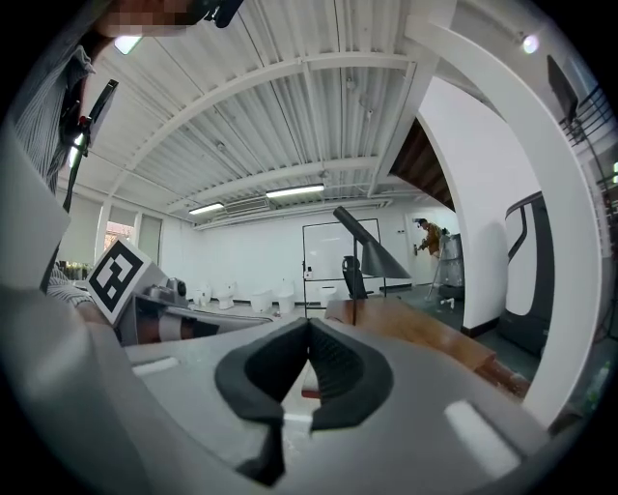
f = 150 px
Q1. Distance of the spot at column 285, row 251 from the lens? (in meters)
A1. Approximately 4.012 meters

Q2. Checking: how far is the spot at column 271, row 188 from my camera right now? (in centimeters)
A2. Approximately 327.0 centimeters

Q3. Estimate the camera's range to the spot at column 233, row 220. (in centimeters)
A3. Approximately 404.6 centimeters

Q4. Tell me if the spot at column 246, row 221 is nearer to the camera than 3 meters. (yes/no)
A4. No

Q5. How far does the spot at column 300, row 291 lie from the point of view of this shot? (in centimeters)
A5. Approximately 380.1 centimeters

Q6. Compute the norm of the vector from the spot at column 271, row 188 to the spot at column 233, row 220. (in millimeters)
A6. Approximately 1722 millimeters

